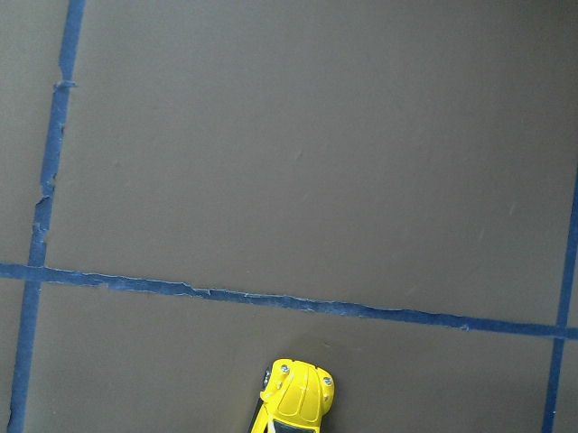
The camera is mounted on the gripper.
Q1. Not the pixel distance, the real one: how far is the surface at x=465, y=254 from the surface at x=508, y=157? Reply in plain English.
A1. Roughly 2.6 in in a straight line.

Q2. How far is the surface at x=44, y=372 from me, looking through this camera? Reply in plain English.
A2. I'd say 10.3 in.

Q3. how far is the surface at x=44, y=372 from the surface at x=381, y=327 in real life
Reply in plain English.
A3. Close to 8.4 in.

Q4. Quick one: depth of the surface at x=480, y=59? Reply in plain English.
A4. Approximately 10.2 in.

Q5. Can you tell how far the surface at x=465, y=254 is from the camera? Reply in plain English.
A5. 10.5 in from the camera.

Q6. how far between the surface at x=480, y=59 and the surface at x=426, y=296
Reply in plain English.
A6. roughly 6.0 in

